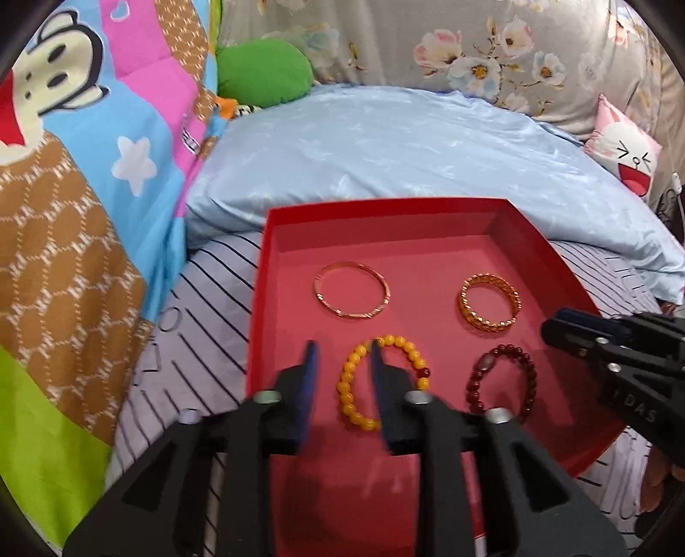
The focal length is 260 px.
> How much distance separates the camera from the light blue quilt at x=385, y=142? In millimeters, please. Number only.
362
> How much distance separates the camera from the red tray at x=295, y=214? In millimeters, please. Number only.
218
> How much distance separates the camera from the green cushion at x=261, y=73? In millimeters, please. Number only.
565
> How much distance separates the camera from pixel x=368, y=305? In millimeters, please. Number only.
200
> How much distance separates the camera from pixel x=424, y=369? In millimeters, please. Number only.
158
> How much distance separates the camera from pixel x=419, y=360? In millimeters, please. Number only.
163
